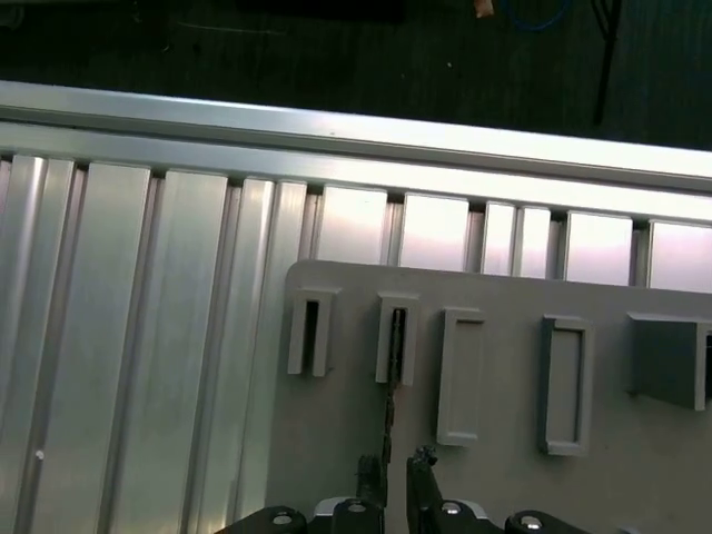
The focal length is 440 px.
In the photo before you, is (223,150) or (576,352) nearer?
(576,352)

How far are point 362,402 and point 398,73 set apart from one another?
3.239 ft

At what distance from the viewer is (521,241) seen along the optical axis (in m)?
0.211

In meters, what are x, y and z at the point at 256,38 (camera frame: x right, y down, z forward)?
(-0.234, -0.559, 1.043)

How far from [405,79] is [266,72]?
328 mm

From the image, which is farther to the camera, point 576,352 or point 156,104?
point 156,104

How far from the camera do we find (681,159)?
212 millimetres

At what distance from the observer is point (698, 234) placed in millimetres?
210

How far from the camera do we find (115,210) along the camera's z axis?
0.698 feet

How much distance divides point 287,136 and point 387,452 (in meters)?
0.152

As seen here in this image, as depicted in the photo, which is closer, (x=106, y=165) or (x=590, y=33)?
(x=106, y=165)

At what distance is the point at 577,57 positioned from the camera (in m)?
1.036

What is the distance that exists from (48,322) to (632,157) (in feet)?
0.962

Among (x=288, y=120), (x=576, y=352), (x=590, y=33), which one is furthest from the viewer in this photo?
(x=590, y=33)

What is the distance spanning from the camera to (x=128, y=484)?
0.206 metres

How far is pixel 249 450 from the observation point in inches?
8.14

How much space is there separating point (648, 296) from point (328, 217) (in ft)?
0.504

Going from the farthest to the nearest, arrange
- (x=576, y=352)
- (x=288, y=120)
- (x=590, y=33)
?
(x=590, y=33), (x=288, y=120), (x=576, y=352)

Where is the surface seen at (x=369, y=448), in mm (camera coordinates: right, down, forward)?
(7, 80, 200)

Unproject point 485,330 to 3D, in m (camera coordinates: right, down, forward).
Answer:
(0.060, 0.026, 0.201)

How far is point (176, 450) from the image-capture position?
0.207 m

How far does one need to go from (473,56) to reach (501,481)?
3.460ft

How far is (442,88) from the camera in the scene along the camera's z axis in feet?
3.371
